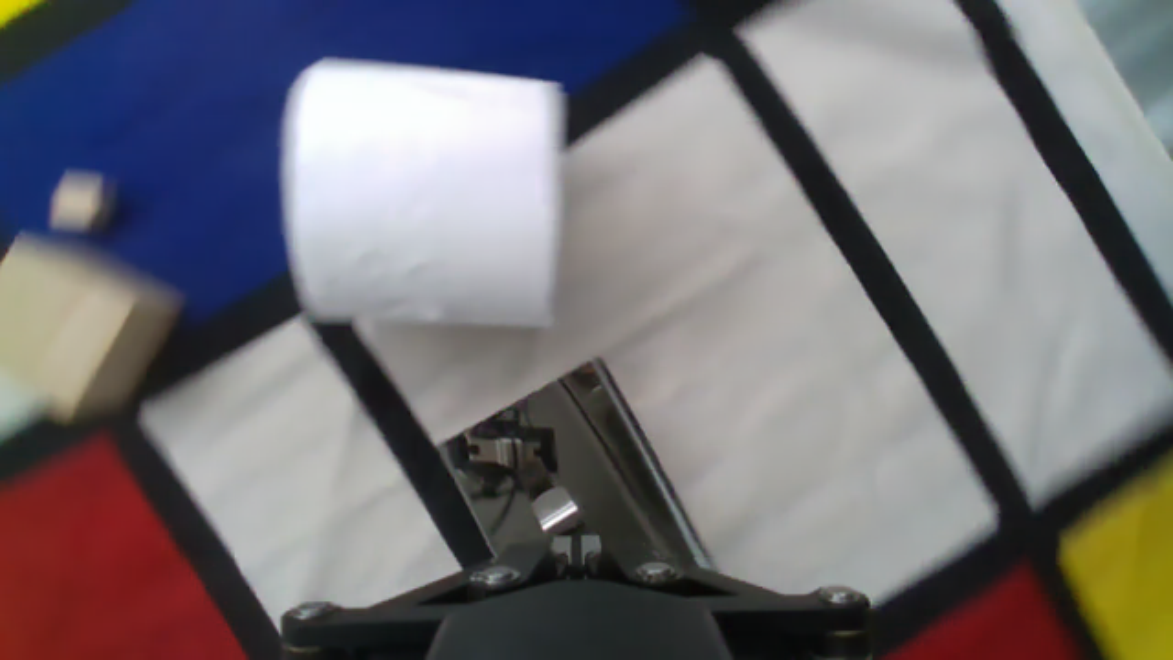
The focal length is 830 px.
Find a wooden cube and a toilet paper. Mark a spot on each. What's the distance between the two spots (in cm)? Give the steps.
Wooden cube: pixel (83, 195), depth ≈ 40.9 cm
Toilet paper: pixel (422, 147), depth ≈ 33.7 cm
Difference in the image plane ≈ 18.1 cm
Depth difference = 40.9 − 33.7 = 7.2 cm
Straight-line distance = √(difference in the image plane² + depth difference²) = √(18.1² + 7.2²) = 19.5 cm
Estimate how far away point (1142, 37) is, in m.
0.470
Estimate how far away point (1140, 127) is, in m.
0.471
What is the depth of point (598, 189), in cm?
44.7
